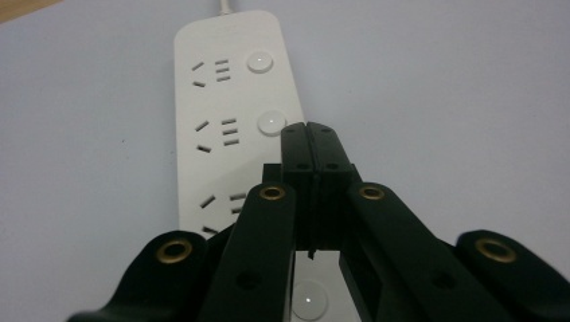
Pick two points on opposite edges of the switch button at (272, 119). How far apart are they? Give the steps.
Physical size ≈ 1.4 cm
Edges: (264, 133), (278, 111)
Size in the image = √((278 - 264)² + (133 - 111)²) = 26 px
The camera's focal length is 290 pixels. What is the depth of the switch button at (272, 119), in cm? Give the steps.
Depth = focal length · physical size / size in the image = 290 · 1.4 / 26 = 15.6 cm
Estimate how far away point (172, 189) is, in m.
0.17
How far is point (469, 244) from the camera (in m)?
0.06
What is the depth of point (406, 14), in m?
0.22
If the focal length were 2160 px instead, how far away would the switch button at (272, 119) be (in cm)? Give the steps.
Depth = focal length · physical size / size in the image = 2160 · 1.4 / 26 = 116.3 cm
